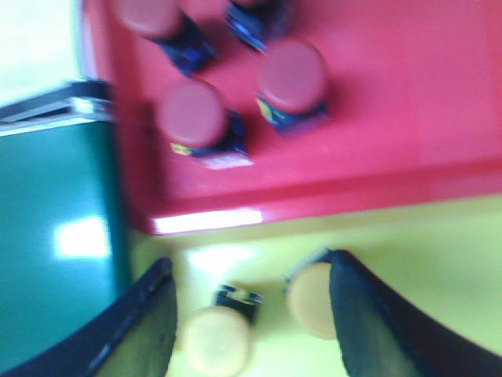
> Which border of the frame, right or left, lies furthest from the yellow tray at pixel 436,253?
left
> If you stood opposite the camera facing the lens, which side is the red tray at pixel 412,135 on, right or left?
left
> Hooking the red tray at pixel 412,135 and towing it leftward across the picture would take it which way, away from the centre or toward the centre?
toward the centre
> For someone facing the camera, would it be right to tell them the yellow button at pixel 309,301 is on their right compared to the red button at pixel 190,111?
no
